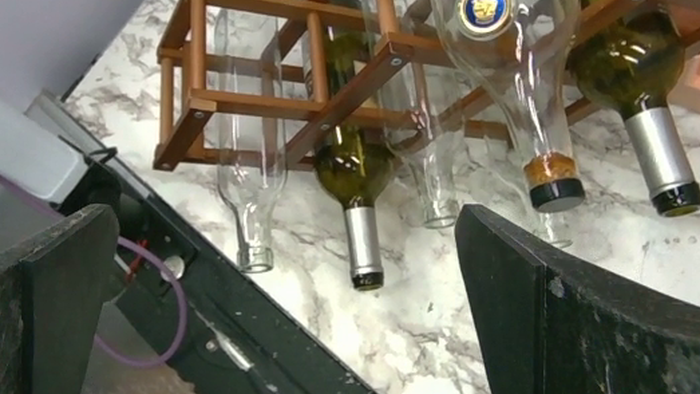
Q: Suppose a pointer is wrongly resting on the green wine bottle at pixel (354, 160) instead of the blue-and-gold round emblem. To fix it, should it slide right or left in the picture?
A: Right.
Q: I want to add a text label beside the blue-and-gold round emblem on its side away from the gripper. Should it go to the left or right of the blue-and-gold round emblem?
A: Right.
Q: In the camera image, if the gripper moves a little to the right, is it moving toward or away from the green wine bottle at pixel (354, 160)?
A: Toward.
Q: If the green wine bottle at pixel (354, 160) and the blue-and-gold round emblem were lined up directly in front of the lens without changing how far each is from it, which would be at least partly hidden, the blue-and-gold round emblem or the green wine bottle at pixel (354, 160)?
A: The green wine bottle.
